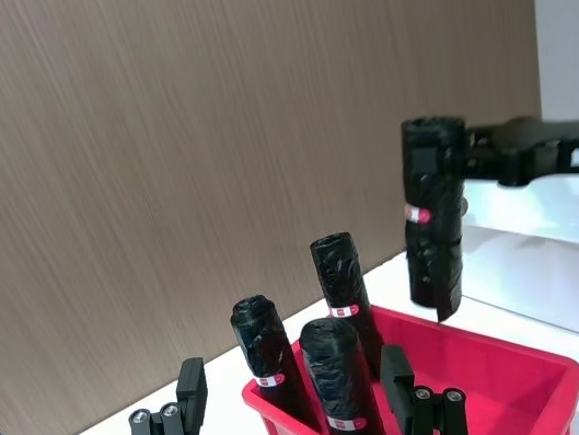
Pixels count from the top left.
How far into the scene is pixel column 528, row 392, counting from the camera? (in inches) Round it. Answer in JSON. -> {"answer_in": 14}
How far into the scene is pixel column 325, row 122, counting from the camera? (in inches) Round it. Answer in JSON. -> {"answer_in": 25}
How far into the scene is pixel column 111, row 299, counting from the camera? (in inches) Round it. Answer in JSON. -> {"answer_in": 21}
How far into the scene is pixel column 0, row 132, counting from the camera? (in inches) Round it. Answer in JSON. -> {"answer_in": 17}
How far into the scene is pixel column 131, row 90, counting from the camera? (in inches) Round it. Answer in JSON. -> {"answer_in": 20}
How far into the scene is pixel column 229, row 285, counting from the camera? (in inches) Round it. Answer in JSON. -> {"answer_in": 24}
